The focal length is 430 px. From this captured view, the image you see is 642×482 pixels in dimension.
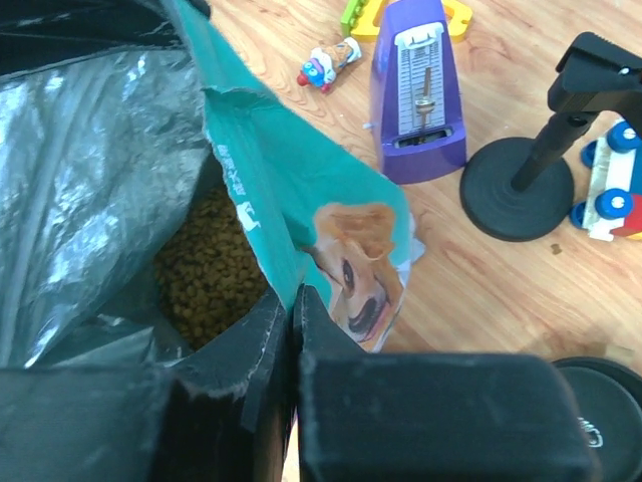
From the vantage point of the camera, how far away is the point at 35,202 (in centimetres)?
13.1

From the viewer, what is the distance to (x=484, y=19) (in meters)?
0.493

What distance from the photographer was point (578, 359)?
14.52 inches

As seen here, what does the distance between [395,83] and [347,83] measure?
181mm

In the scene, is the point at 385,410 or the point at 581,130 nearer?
the point at 385,410

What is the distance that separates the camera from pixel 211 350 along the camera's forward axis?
8.6cm

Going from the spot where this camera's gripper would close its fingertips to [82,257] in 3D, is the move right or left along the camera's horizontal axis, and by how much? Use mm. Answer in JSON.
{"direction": "left", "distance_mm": 67}

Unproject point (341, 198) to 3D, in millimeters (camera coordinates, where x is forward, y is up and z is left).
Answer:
(184, 18, -9)

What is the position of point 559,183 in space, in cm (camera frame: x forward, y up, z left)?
(43.0, 5.7, -23.6)

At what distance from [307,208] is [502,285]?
337 mm

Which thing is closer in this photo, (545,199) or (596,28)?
(545,199)

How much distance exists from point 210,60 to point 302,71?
0.399m

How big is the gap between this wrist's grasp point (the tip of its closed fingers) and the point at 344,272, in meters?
0.038

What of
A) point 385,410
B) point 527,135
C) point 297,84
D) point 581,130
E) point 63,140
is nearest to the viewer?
point 385,410

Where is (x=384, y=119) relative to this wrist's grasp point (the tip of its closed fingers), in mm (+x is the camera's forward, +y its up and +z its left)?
(243, 127, -67)

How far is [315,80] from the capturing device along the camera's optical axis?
49.5 centimetres

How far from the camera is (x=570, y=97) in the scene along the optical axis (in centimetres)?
24.5

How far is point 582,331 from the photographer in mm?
417

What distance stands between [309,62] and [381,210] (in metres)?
0.345

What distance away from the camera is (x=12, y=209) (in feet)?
0.421

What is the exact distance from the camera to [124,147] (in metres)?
0.140

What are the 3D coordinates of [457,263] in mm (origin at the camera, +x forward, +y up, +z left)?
(452, -23, -142)

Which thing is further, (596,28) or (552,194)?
(596,28)

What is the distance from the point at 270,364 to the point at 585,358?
37.9 cm

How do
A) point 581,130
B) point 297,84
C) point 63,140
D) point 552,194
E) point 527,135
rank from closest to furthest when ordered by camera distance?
point 63,140, point 581,130, point 552,194, point 527,135, point 297,84

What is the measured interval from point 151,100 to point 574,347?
1.418ft

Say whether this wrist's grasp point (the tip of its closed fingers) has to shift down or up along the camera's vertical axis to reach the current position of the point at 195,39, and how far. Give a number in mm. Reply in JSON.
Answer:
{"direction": "up", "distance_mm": 75}
